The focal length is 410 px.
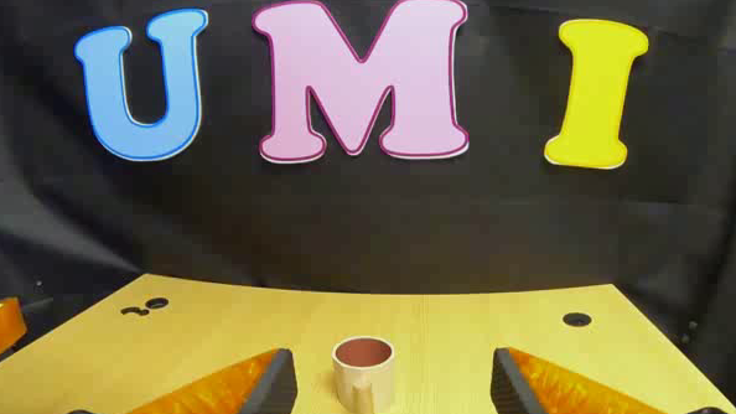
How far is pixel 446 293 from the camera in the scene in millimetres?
698

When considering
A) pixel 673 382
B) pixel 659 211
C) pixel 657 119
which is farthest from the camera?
pixel 659 211

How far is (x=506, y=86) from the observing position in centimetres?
51.7

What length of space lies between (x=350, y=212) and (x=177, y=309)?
0.37m

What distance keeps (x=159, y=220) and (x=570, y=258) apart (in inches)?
30.00

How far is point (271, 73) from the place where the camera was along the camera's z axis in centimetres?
54.0

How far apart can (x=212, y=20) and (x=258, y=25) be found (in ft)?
0.27

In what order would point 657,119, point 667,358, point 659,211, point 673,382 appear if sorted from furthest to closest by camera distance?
point 659,211, point 657,119, point 667,358, point 673,382

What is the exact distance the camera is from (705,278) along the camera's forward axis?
60.1 cm

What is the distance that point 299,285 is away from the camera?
724mm

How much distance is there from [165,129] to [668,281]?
3.320ft

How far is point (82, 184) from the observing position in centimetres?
65.8

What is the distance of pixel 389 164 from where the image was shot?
593 millimetres

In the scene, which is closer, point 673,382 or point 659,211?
point 673,382

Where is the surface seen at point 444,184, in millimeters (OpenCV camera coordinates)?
(117, -39, 600)

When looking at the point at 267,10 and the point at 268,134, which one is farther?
the point at 268,134

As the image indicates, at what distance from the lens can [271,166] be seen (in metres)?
0.61

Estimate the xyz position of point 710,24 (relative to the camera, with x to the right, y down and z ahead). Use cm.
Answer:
(55.1, -32.1, 39.4)

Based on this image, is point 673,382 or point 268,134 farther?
point 268,134

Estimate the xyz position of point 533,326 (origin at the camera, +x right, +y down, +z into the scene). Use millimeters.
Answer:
(253, 217, 559)

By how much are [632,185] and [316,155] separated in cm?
52.4

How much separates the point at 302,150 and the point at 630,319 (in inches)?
24.13

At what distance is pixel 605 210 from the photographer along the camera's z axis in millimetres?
586
